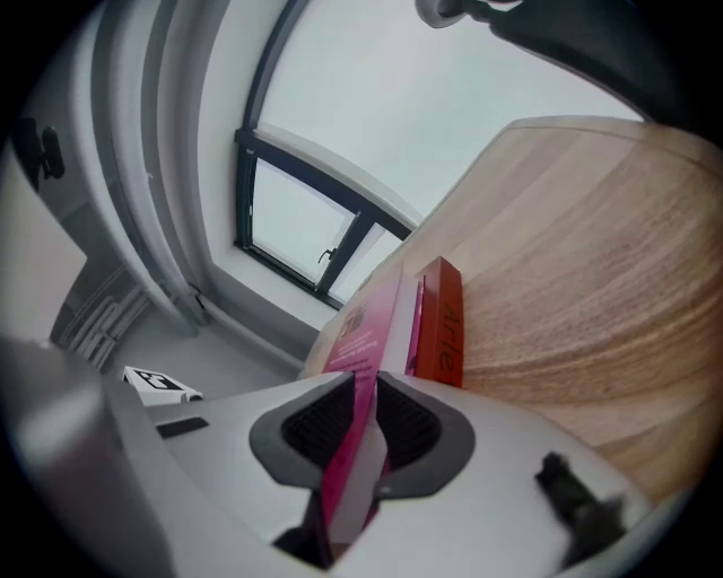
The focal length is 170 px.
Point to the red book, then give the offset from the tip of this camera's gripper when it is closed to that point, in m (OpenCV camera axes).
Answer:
[440,322], offset (0.069, -0.024, 0.025)

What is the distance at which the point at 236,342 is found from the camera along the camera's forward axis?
161.6 centimetres

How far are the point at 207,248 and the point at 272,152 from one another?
89.7 cm

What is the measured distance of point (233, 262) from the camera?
1.22m

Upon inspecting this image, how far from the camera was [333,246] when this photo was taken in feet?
3.79

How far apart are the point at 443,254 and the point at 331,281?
1.15 m

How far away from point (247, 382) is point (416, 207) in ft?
7.33

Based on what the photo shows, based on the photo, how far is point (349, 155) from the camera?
2.405 feet

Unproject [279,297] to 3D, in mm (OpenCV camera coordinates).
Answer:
(-672, 86, 1283)

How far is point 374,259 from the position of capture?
3.704 ft

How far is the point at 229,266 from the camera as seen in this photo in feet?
3.91

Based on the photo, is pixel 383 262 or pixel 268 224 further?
pixel 268 224

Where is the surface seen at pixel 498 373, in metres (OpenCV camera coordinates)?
(0.091, 0.058, 0.090)

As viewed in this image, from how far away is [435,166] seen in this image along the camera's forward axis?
666 mm

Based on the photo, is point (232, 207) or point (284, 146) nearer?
point (284, 146)

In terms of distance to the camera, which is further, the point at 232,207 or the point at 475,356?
the point at 232,207

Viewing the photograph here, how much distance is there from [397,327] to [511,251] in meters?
0.13

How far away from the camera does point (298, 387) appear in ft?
0.26
